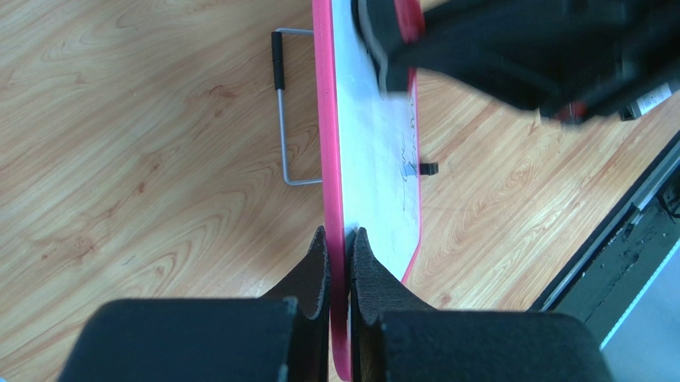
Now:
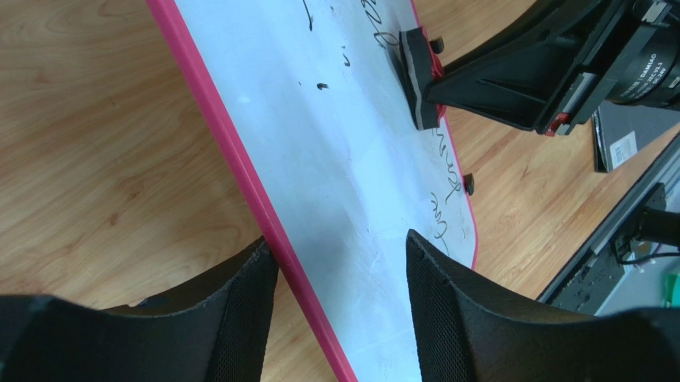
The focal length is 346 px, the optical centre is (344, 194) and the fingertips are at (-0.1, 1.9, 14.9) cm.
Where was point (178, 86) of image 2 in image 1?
[181, 75]
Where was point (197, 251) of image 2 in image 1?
[212, 212]
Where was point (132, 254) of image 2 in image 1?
[159, 215]
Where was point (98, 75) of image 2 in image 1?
[120, 73]
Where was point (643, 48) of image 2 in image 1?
out of view
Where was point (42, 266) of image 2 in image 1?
[92, 226]
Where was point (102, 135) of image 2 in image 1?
[127, 119]
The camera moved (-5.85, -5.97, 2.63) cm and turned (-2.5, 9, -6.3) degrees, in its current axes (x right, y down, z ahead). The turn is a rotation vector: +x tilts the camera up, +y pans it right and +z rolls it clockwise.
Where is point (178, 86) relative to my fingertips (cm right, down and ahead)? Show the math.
Match in image 1: (181, 75)
Lens distortion: small
Corrected for the turn = (181, 75) rotated by (2.5, -9, 6.3) degrees = (122, 24)
Shift in y = 24 - 86 = -62 px
Pixels from centre = 24 - 194 = -170 px
Depth = (focal length × move down - pixels from centre × move ahead) / shift = (346 × (-5.97) - (-170) × 2.63) / (-62) = (-2065.62 - (-447.1)) / (-62) = -1618.52 / (-62) = 26.1 cm
Right of the camera ≈ -12.7 cm
Down from the camera ≈ -8.2 cm
From the fingertips = (right, down, depth) - fingertips = (-12.7, -8.2, 26.1) - (-0.1, 1.9, 14.9) = (-12.6, -10.1, 11.2) cm
Would the fingertips close on that exact spot? no
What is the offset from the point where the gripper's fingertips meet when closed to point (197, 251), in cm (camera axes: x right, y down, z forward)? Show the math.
Match in image 1: (212, 212)
Lens distortion: small
Corrected for the turn = (212, 212) rotated by (2.5, -9, 6.3) degrees = (145, 179)
Shift in y = 179 - 251 = -72 px
Pixels from centre = 179 - 194 = -15 px
Depth = (focal length × move down - pixels from centre × move ahead) / shift = (346 × (-5.97) - (-15) × 2.63) / (-72) = (-2065.62 - (-39.45)) / (-72) = -2026.17 / (-72) = 28.1 cm
Right of the camera = (x - centre x) × depth / focal length = (197 - 344) × 28.1 / 346 = -11.9 cm
Down from the camera = (y - centre y) × depth / focal length = (251 - 194) × 28.1 / 346 = 4.6 cm
From the fingertips = (right, down, depth) - fingertips = (-11.9, 4.6, 28.1) - (-0.1, 1.9, 14.9) = (-11.8, 2.7, 13.2) cm
Would the fingertips close on that exact spot? no
